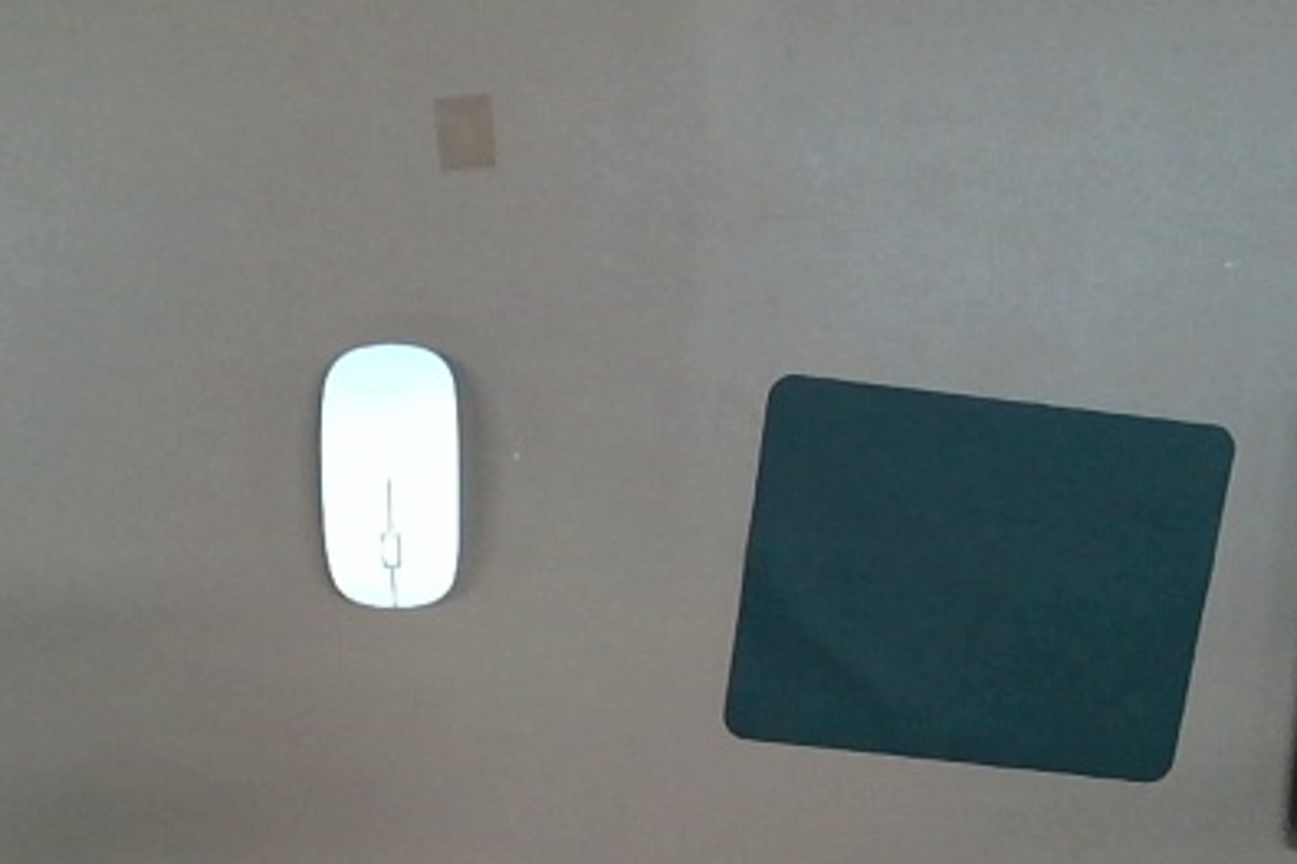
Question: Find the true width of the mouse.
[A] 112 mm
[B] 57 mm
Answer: B

